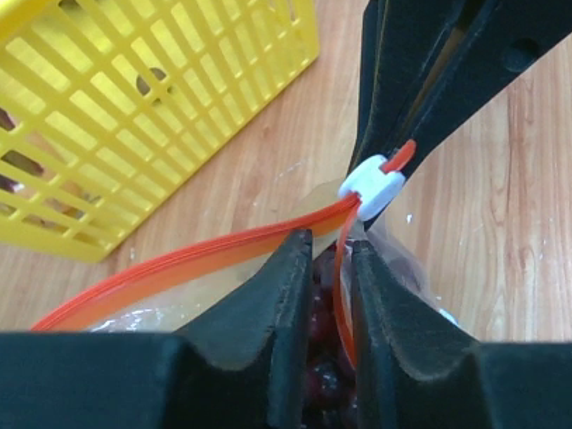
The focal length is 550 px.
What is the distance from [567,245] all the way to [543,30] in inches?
10.84

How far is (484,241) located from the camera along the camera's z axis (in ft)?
1.215

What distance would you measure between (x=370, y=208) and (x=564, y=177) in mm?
274

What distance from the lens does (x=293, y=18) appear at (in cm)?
39.6

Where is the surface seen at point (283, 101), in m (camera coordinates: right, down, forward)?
(-0.002, -0.095, 0.458)

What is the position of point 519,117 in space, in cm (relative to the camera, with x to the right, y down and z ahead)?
(17.5, -7.3, 39.5)

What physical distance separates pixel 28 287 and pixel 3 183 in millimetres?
164

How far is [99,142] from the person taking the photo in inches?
13.41

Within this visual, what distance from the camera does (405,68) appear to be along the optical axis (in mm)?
138

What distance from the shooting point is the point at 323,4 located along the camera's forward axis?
48.5 centimetres

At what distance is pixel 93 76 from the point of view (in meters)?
0.303

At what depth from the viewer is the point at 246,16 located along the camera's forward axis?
1.159 ft

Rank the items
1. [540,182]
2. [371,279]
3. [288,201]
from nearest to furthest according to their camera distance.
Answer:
[371,279] < [540,182] < [288,201]

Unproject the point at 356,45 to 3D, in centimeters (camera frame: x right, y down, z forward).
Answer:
(6.0, -14.5, 45.9)

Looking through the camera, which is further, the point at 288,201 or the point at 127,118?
the point at 288,201

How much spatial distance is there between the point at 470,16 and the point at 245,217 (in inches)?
12.43

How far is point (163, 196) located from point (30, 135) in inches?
4.64

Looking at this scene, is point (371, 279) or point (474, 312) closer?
point (371, 279)

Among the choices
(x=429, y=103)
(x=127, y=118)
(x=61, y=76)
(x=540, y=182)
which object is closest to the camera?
(x=429, y=103)

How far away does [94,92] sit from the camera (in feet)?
1.025

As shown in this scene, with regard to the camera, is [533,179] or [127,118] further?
[533,179]

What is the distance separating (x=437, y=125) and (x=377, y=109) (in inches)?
0.68

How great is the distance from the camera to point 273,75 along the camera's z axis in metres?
0.427
